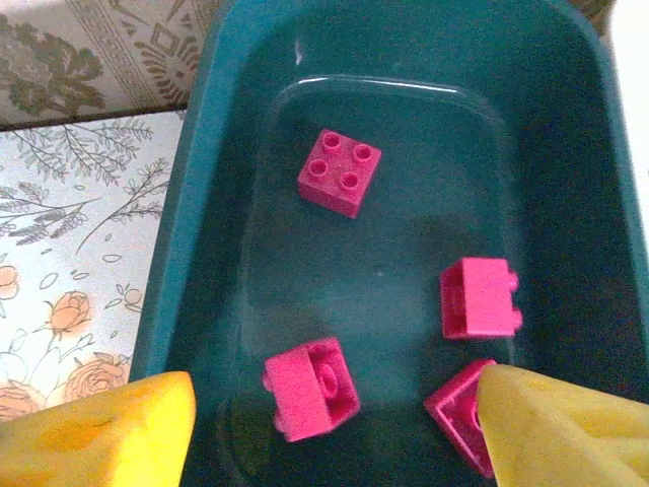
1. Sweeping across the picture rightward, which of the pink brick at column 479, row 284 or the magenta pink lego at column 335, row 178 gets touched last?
The pink brick
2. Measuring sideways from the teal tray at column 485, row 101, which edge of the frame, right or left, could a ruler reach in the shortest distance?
Right
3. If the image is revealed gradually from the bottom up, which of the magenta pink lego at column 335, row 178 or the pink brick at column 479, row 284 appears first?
The pink brick
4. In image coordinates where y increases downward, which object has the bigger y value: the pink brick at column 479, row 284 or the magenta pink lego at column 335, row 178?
The pink brick
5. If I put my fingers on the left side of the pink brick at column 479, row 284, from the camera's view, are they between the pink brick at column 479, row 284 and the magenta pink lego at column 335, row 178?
Yes
